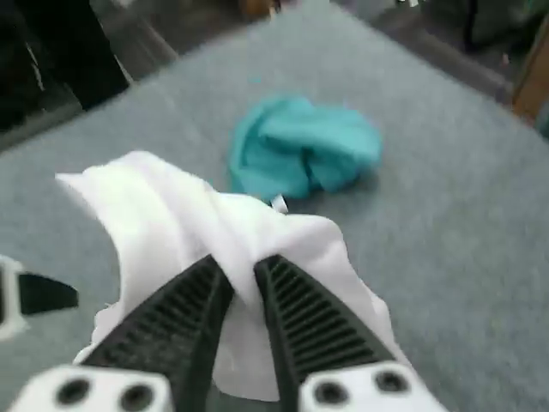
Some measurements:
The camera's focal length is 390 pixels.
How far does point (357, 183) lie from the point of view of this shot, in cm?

Its depth is about 44.8 centimeters.

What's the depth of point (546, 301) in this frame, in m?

Somewhere near 0.341 meters.

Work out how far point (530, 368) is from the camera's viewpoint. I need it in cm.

Close to 31.1 centimeters.

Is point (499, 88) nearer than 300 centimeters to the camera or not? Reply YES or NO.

YES

